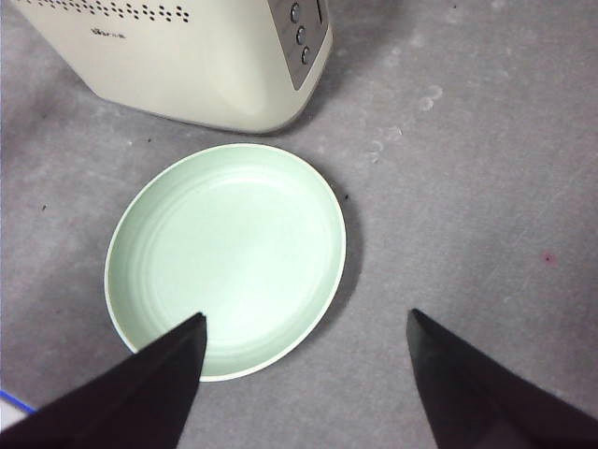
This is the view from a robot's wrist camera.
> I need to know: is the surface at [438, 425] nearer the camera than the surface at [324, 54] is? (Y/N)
Y
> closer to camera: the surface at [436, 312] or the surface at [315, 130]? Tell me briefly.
Should be the surface at [436, 312].
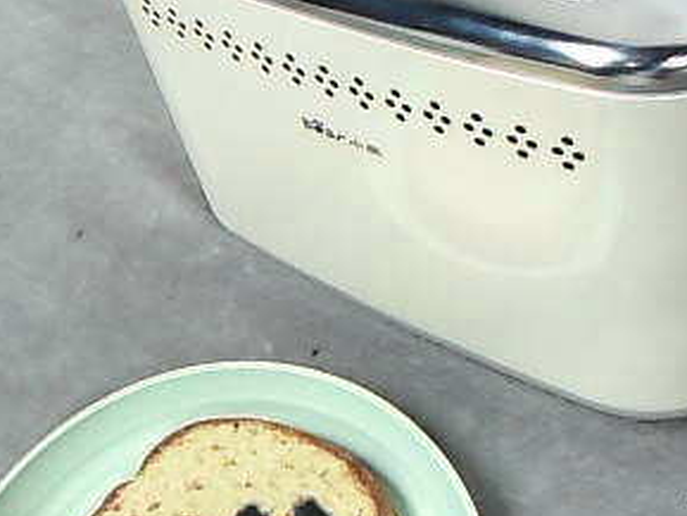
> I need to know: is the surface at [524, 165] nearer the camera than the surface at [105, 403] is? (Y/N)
Y
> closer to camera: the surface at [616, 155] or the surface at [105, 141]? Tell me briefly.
Should be the surface at [616, 155].
